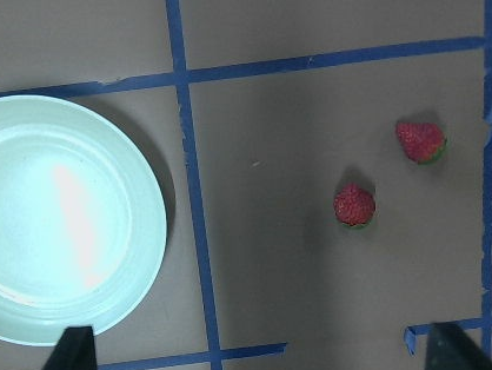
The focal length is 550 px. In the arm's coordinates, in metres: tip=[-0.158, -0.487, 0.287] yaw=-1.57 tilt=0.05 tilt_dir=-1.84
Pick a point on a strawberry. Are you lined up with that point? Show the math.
Strawberry: pixel (424, 141)
Spot straight below the gripper: (223, 175)
Gap right in the picture ~ 0.149 m
Gap up in the picture ~ 0.026 m
Picture right, in the arm's axes = (cos(yaw), sin(yaw)) = (cos(-1.57), sin(-1.57)) = (0.001, -1.000)
Picture up, in the arm's axes = (-sin(yaw), cos(yaw)) = (1.000, 0.001)
Move = gap right * picture right + gap up * picture up = 0.149 * (0.001, -1.000) + 0.026 * (1.000, 0.001) = (0.026, -0.149) m
New position = tip + move = (-0.158, -0.487) + (0.026, -0.149) = (-0.132, -0.636) m
Distance to move = sqrt(0.026**2 + (-0.149)**2) = 0.151 m
Lined up (within 0.02 m)? 0.151 >= 0.02, so no
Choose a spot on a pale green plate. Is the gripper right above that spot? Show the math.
Pale green plate: pixel (37, 212)
Spot straight below the gripper: (223, 175)
Gap right in the picture ~ -0.149 m
Gap up in the picture ~ -0.025 m
Picture right, in the arm's axes = (cos(yaw), sin(yaw)) = (cos(-1.57), sin(-1.57)) = (0.001, -1.000)
Picture up, in the arm's axes = (-sin(yaw), cos(yaw)) = (1.000, 0.001)
Move = gap right * picture right + gap up * picture up = -0.149 * (0.001, -1.000) + (-0.025) * (1.000, 0.001) = (-0.025, 0.149) m
New position = tip + move = (-0.158, -0.487) + (-0.025, 0.149) = (-0.183, -0.338) m
Distance to move = sqrt((-0.025)**2 + 0.149**2) = 0.151 m
Lined up (within 0.02 m)? 0.151 >= 0.02, so no
